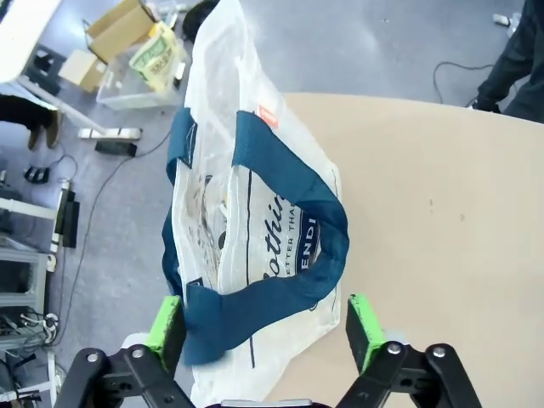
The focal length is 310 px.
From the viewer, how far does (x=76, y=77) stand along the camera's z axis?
5.442 feet

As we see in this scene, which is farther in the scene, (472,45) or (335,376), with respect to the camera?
(472,45)

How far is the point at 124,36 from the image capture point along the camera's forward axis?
149.6 centimetres

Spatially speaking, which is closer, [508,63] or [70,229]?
[508,63]

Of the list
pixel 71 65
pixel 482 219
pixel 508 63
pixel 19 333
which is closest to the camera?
pixel 482 219

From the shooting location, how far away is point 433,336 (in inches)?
15.48

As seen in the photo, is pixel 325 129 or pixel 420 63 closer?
pixel 325 129

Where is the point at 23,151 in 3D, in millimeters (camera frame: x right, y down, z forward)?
(-2075, -473, 1943)

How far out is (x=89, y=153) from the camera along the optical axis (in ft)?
5.602

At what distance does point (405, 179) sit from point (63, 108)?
1661 mm

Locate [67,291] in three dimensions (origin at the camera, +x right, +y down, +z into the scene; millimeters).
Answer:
(-1241, 503, 1539)

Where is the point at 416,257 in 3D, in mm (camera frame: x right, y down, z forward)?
(216, 73, 422)

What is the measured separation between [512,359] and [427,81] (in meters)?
1.439

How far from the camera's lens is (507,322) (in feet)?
1.199

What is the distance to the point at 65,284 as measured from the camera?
5.087 feet

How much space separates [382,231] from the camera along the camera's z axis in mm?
439

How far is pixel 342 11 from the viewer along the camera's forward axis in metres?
1.547

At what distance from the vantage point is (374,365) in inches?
3.33

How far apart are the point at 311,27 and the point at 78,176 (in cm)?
169.7

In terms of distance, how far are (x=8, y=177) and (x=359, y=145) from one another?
284.1cm

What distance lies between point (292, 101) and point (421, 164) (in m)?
0.236

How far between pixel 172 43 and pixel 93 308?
1532 millimetres

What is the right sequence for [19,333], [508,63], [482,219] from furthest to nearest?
1. [19,333]
2. [508,63]
3. [482,219]
